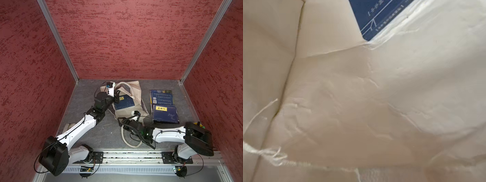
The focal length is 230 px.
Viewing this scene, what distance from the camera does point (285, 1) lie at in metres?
0.273

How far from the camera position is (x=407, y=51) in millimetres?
200

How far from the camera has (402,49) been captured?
0.205 meters

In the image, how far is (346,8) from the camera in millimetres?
261

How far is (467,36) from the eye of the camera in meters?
0.171

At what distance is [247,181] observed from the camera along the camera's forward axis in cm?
11.5

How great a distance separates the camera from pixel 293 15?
10.58 inches
